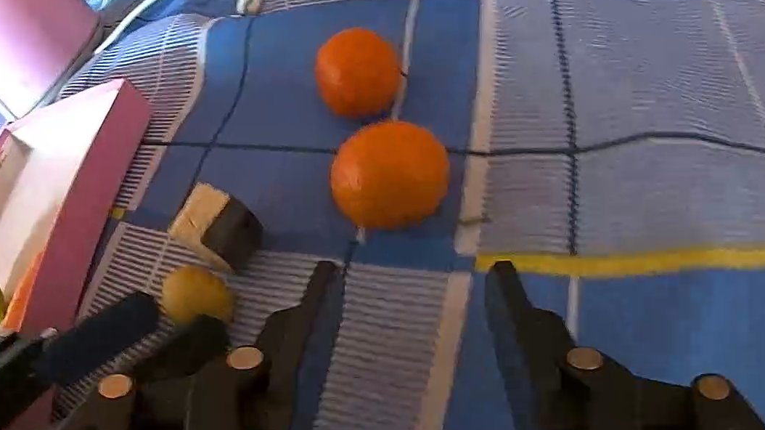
The photo shows the orange fruit located at [388, 172], relative to the yellowish round fruit located at [191, 290], on the right.
For the orange fruit located at [388, 172] versus the yellowish round fruit located at [191, 290] in the camera frame, the vertical direction is up.
